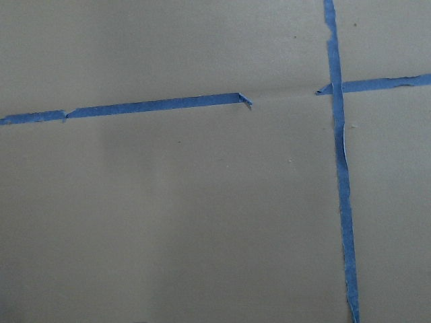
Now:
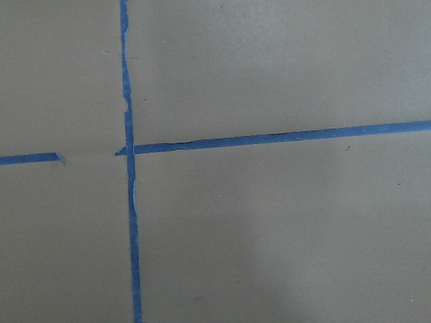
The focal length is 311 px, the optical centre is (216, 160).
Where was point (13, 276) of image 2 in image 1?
[185, 246]
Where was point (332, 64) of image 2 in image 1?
out of view
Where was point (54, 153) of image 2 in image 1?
[236, 94]
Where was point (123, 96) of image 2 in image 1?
[326, 21]
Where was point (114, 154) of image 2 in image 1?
[316, 93]
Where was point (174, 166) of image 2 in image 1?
[397, 107]
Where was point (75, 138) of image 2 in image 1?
[264, 75]
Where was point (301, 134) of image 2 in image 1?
out of view
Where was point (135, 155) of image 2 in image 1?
[344, 94]
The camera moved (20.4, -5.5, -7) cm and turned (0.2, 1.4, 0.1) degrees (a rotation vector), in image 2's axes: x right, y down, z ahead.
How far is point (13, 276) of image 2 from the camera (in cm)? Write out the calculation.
Match in image 1: (185, 246)
Lens distortion: small
Corrected for the turn = (185, 246) rotated by (-0.2, -1.4, -0.1) degrees = (177, 247)
Parallax in x = 177 - 13 = 164 px
Pixels from centre = 177 - 216 = -39 px
Depth = (focal length × move right - pixels from centre × move ahead) / parallax = (311 × 20.4 - (-39) × (-7)) / 164 = (6344.4 - 273) / 164 = 6071.4 / 164 = 37.0 cm
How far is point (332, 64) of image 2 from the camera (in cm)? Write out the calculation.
Match in image 1: out of view, so can't triangulate
Estimated depth ≈ 34.3 cm
